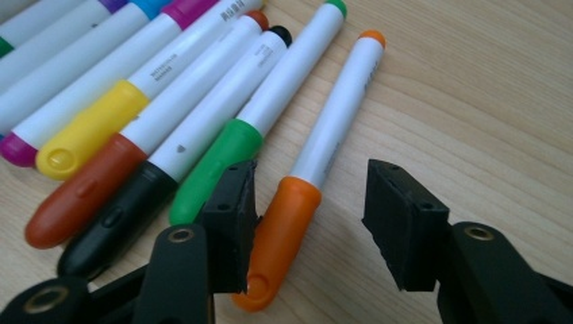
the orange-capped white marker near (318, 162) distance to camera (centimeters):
11
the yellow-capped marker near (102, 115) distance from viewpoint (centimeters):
12
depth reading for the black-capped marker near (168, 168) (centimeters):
11
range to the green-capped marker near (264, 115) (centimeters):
12
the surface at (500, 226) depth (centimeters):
12
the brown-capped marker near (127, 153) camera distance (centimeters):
11
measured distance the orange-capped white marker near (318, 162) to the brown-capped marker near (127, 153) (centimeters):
7
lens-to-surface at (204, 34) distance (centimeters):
14
